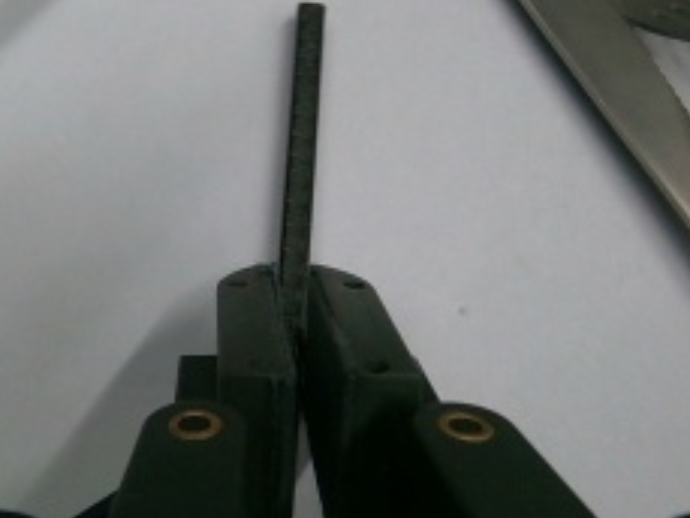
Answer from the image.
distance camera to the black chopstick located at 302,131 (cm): 13
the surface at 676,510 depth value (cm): 12
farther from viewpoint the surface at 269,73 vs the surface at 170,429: surface at 269,73
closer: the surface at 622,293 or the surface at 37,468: surface at 37,468
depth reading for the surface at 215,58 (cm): 14
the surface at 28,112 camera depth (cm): 12
